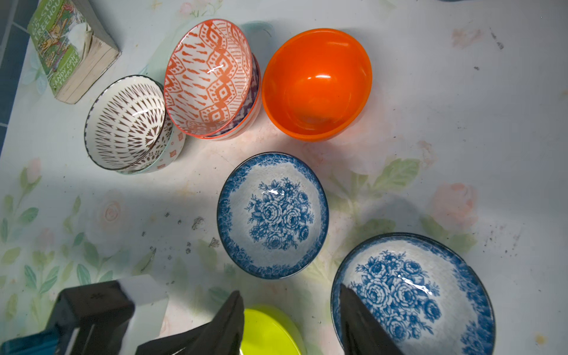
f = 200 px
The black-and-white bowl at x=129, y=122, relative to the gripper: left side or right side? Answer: left
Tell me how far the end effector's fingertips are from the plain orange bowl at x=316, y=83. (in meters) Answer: 0.229
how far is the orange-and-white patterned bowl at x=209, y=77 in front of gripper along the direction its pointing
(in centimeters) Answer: 22.5
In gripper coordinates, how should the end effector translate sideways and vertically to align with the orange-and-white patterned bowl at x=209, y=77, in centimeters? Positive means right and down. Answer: [-10.2, -8.8]
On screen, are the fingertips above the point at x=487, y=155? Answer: no
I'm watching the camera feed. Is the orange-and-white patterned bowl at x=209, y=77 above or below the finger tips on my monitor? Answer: above
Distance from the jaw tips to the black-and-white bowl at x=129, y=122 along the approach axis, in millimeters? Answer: 224
